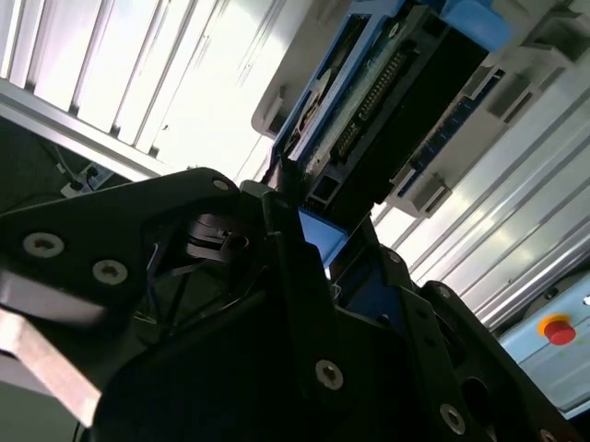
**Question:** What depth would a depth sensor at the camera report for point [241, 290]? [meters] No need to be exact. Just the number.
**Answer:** 0.10

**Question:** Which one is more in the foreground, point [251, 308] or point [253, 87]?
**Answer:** point [251, 308]

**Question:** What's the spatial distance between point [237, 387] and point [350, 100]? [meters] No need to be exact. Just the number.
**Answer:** 0.10

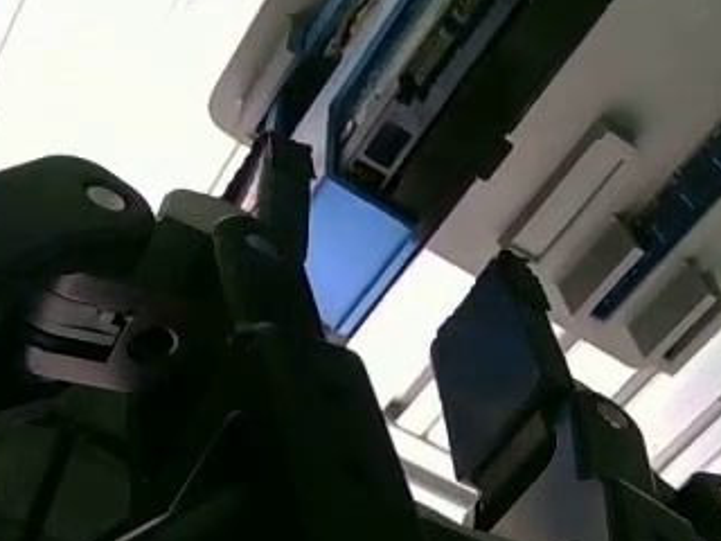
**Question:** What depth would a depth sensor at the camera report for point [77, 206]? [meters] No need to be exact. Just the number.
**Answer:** 0.10

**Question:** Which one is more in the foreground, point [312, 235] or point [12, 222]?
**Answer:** point [12, 222]

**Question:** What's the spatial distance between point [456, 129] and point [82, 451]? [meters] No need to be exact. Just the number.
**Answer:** 1.34

